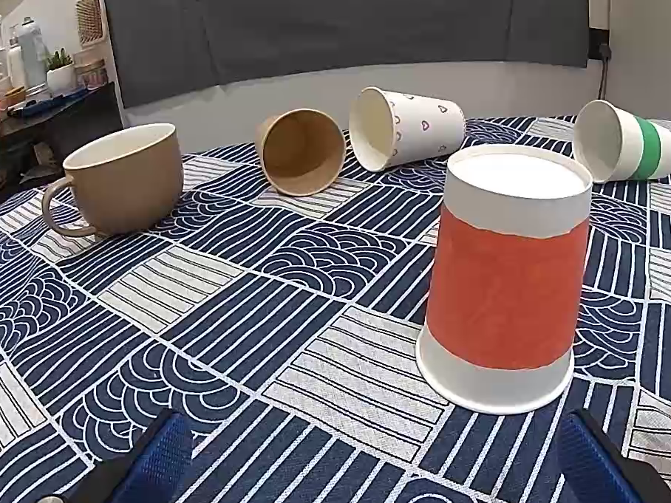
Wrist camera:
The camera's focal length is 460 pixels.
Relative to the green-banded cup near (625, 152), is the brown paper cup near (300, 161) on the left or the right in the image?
left

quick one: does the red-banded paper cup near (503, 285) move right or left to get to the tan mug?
left

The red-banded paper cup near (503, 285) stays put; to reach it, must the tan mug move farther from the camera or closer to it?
closer

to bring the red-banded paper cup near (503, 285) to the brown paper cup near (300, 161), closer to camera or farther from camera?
farther

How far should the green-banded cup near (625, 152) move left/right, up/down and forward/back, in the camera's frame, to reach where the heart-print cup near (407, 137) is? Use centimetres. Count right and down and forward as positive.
[-18.2, -1.1, 3.5]

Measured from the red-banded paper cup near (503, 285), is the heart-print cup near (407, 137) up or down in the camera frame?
up

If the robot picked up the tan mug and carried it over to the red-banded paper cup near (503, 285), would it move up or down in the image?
down

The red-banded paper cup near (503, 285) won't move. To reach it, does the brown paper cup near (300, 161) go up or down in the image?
down

